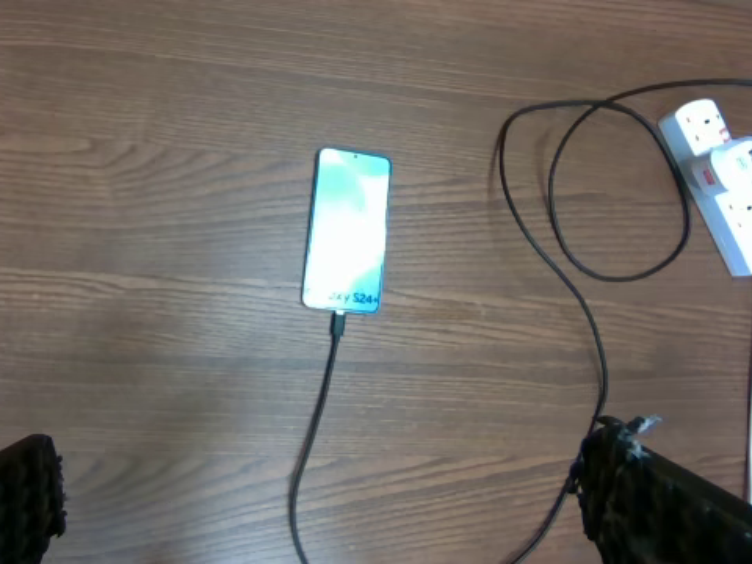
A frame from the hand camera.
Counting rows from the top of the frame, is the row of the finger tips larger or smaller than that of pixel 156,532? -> smaller
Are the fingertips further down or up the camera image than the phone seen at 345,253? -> down
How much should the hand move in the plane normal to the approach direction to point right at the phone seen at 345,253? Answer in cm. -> right 3.7 centimeters / down 11.7 centimeters
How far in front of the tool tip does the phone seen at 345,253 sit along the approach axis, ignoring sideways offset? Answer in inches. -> 15.0 inches
